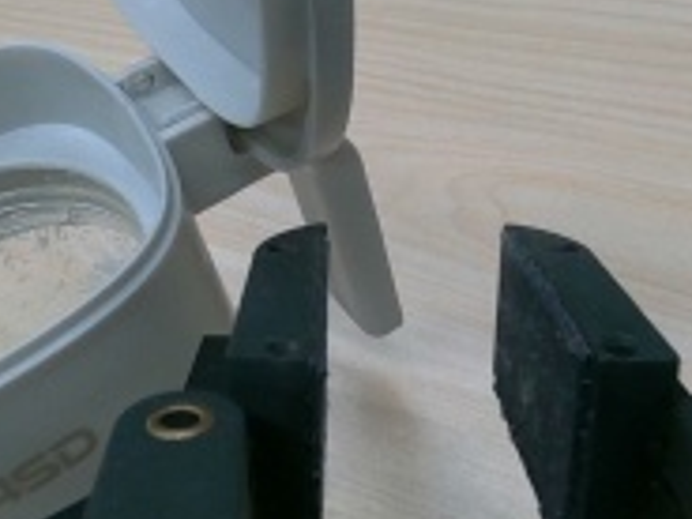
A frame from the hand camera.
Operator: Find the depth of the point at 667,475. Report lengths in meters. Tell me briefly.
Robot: The camera sees the point at 667,475 at a depth of 0.074 meters.
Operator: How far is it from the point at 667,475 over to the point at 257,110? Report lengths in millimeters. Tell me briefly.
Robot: The 3D distance between the point at 667,475 and the point at 257,110 comes to 68 millimeters.
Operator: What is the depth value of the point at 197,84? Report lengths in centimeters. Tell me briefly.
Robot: The camera sees the point at 197,84 at a depth of 13.5 centimeters.
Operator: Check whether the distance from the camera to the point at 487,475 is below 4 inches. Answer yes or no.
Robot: no
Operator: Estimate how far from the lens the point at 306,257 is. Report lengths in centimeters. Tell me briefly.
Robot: From the lens, the point at 306,257 is about 9.7 centimeters away.
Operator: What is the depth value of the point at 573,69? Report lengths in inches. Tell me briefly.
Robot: From where the picture was taken, the point at 573,69 is about 11.2 inches away.
